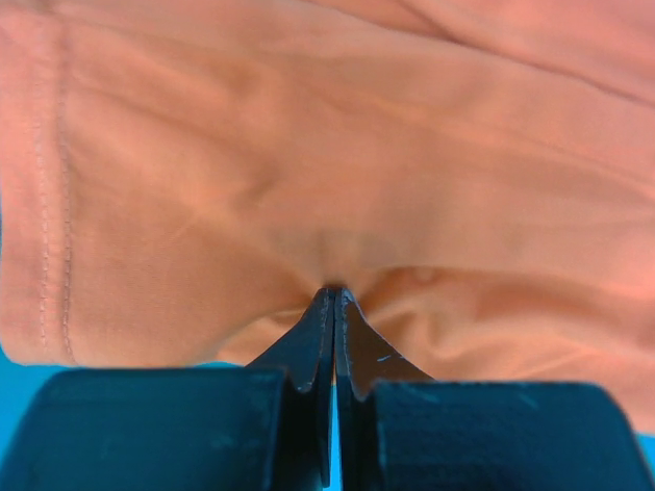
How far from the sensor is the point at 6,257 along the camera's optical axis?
0.442ft

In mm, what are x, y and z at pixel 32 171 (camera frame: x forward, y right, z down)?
(129, -93, -24)

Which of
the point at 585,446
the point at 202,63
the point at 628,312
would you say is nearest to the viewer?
the point at 585,446

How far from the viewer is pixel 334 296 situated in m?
0.134

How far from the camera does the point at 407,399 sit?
0.032 meters

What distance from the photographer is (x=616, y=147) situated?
136mm

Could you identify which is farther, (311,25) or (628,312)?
(628,312)

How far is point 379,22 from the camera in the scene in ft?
0.420

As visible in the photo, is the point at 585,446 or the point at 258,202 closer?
the point at 585,446

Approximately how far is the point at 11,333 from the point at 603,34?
21.9 centimetres

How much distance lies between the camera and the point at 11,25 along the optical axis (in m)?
0.119

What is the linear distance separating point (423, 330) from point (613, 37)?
0.116 metres

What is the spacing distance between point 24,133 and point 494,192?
0.151 meters

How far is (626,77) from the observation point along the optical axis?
0.132 meters

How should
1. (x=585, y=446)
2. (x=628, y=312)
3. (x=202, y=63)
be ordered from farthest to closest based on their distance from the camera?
(x=628, y=312) → (x=202, y=63) → (x=585, y=446)

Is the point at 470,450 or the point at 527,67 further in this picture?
the point at 527,67

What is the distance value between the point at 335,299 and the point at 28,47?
0.119 meters

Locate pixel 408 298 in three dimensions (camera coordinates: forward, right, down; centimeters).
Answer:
(14.3, 2.9, 1.9)

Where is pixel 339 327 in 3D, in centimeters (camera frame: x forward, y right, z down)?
(10.5, 0.3, 2.1)

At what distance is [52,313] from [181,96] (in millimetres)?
85

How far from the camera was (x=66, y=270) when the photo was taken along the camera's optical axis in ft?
0.446

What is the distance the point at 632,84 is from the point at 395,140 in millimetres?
82

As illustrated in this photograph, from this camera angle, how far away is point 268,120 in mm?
128
